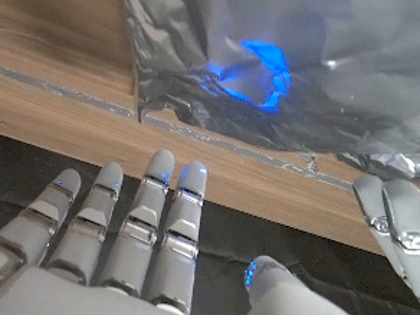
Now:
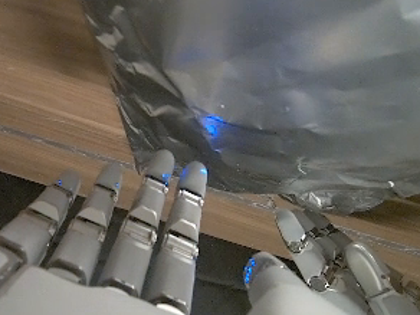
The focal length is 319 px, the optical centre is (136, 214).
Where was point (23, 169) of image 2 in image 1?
out of view
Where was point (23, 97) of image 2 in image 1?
out of view
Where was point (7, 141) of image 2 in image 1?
out of view
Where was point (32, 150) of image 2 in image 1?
out of view
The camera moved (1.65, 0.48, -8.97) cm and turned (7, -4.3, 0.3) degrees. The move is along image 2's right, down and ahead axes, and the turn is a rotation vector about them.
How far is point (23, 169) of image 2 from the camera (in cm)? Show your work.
Same point in image 1: out of view, so can't triangulate
Estimated depth ≈ 53.6 cm
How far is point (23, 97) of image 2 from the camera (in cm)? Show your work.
Same point in image 1: out of view, so can't triangulate
Estimated depth ≈ 27.3 cm
